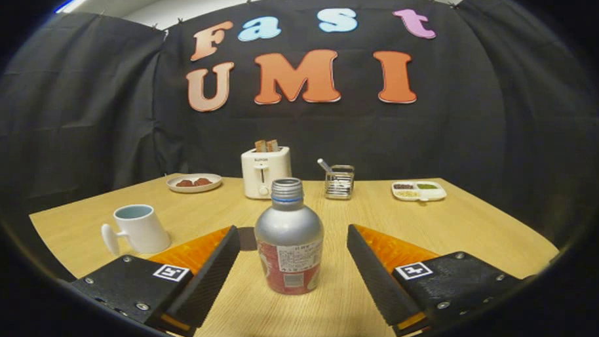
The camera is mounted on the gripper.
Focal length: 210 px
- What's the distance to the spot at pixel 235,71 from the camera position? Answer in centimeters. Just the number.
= 84.5
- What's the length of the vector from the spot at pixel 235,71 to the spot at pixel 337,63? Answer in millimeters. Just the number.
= 454
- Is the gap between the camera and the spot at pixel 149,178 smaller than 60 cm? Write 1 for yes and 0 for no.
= 0
